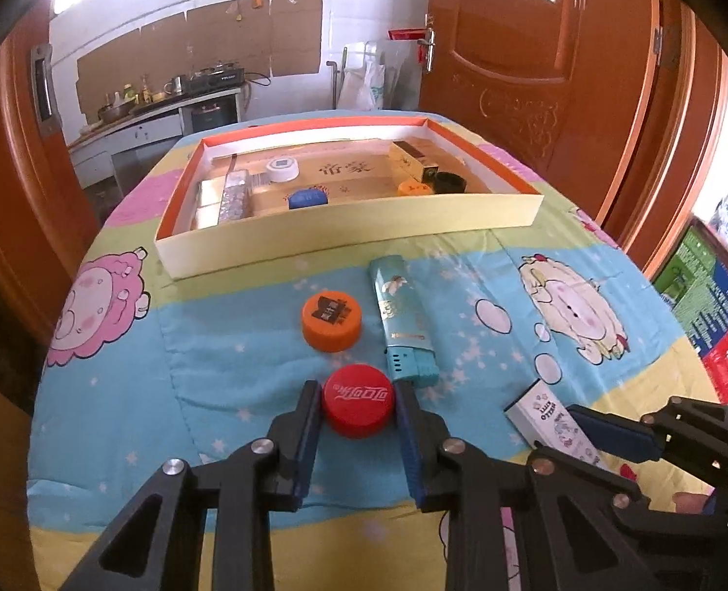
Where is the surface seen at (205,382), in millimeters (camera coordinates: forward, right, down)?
(122, -75, 40)

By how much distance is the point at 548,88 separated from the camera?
1.505 ft

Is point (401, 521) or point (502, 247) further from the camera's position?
point (502, 247)

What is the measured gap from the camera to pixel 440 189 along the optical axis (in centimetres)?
25.4

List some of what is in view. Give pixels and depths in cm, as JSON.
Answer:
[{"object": "kitchen counter", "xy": [167, 108], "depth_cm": 107.8}, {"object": "shallow orange-rimmed box", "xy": [348, 235], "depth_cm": 19.0}, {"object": "red Coca-Cola cap", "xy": [358, 402], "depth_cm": 11.0}, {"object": "teal lighter", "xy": [401, 319], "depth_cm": 14.9}, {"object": "orange cap", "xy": [332, 321], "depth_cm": 13.9}]

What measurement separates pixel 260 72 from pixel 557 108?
184.9 cm

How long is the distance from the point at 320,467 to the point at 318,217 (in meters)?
0.13

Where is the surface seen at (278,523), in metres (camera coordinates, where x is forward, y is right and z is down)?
(0.084, -0.032, 0.084)

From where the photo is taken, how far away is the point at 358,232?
19.1 cm

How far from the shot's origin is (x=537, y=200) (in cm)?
21.7

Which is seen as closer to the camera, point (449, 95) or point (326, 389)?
point (326, 389)

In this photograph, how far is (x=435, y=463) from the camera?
0.07m

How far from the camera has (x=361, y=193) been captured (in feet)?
0.80

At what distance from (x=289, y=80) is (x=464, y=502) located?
7.206ft

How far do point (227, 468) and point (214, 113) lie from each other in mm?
1816

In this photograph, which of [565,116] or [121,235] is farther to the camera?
[565,116]

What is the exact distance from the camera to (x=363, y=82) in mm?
1195

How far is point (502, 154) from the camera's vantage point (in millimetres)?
389
